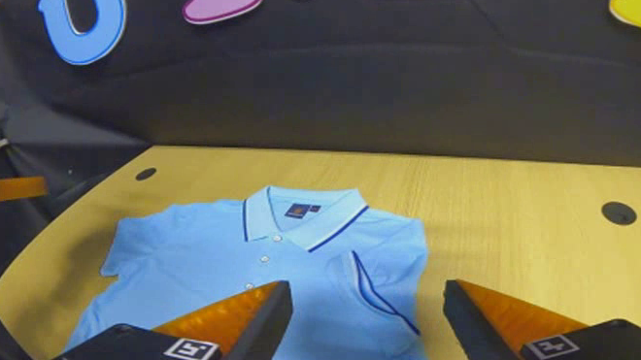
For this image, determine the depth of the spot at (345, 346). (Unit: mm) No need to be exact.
approx. 229mm
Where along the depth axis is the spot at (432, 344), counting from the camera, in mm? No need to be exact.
approx. 215mm
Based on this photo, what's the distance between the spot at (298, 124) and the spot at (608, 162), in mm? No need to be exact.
approx. 589mm
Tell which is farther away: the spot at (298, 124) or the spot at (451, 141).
the spot at (298, 124)
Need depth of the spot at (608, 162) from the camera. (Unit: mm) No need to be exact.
approx. 330mm
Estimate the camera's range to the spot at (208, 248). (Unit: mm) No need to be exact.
approx. 364mm
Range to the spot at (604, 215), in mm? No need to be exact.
approx. 267mm
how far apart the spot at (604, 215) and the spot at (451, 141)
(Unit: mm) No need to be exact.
approx. 296mm
